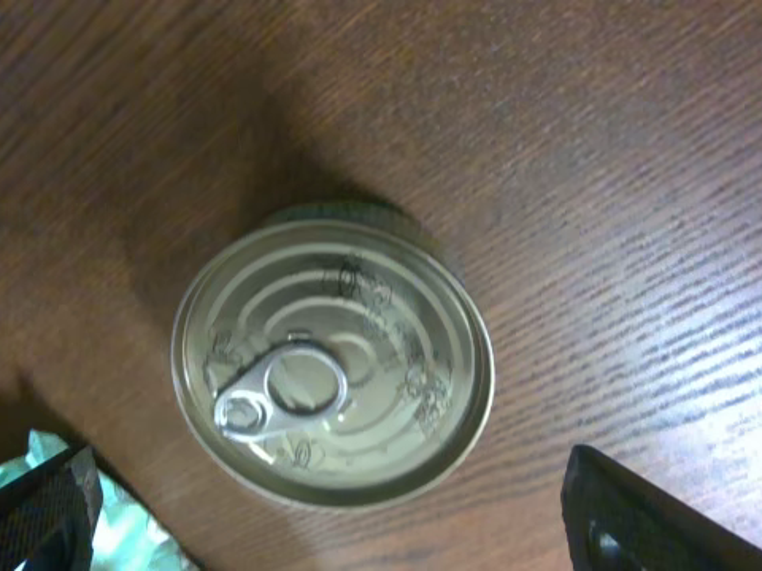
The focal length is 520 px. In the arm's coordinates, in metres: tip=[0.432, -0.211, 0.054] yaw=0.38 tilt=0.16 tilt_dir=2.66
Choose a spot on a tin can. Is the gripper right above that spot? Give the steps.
Tin can: at (332, 351)
Where the gripper would land: (346, 394)
Gap right in the picture: about -0.004 m
Gap up in the picture: about 0.011 m
Picture right, in the arm's axes = (cos(yaw), sin(yaw)) = (cos(0.38), sin(0.38)) = (0.929, 0.371)
Picture up, in the arm's axes = (-sin(yaw), cos(yaw)) = (-0.371, 0.929)
Move = gap right * picture right + gap up * picture up = -0.004 * (0.929, 0.371) + 0.011 * (-0.371, 0.929) = (-0.008, 0.009) m
Goal = tip + move = (0.432, -0.211) + (-0.008, 0.009) = (0.424, -0.202) m
Distance to move = sqrt((-0.008)^2 + 0.009^2) = 0.012 m
Lined up (within 0.02 m)? 0.012 < 0.02, so yes
